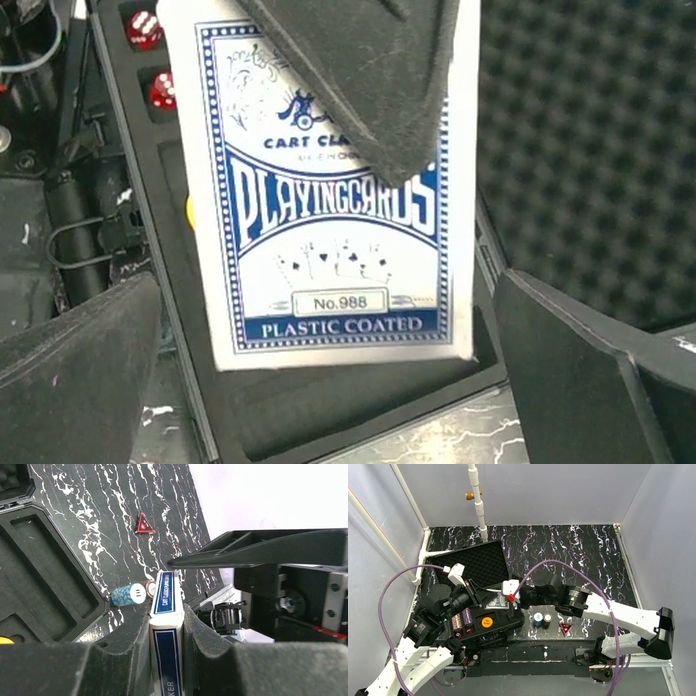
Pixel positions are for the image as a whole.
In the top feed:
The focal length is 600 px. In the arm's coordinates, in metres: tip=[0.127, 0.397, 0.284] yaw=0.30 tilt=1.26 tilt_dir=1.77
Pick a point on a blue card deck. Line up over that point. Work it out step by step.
Blue card deck: pixel (330, 213)
Spot straight below the gripper: (329, 279)
Gap right in the picture ≈ -0.004 m
Gap up in the picture ≈ 0.011 m
Picture right, in the arm's axes = (cos(yaw), sin(yaw)) = (cos(0.30), sin(0.30)) = (0.955, 0.296)
Picture up, in the arm's axes = (-sin(yaw), cos(yaw)) = (-0.296, 0.955)
Move = gap right × picture right + gap up × picture up = -0.004 × (0.955, 0.296) + 0.011 × (-0.296, 0.955) = (-0.007, 0.009) m
New position = tip + move = (0.127, 0.397) + (-0.007, 0.009) = (0.120, 0.406) m
Distance to move = √((-0.007)² + 0.009²) = 0.011 m
Lined up to begin with (within 0.02 m)? 0.011 < 0.02, so yes
